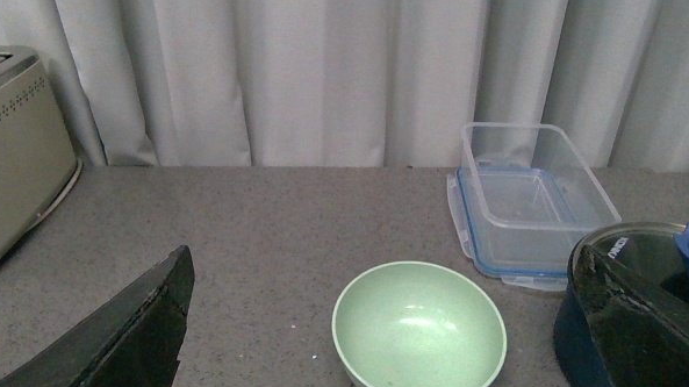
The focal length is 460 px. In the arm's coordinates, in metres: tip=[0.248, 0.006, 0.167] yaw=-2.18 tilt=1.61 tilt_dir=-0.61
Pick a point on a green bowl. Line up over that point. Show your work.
Green bowl: at (418, 337)
Spot straight below the gripper: below the image
Error right in the image ≈ 0.055 m
Error up in the image ≈ 0.209 m
Image right, in the arm's axes = (cos(yaw), sin(yaw)) = (cos(-2.18), sin(-2.18)) = (-0.572, -0.820)
Image up, in the arm's axes = (-sin(yaw), cos(yaw)) = (0.820, -0.572)
Move = error right * image right + error up * image up = 0.055 * (-0.572, -0.820) + 0.209 * (0.820, -0.572) = (0.140, -0.165) m
Goal = tip + move = (0.248, 0.006) + (0.140, -0.165) = (0.388, -0.159) m
Distance to move = sqrt(0.140^2 + (-0.165)^2) = 0.216 m
Lined up before moving (within 0.02 m)? 0.216 >= 0.02, so no
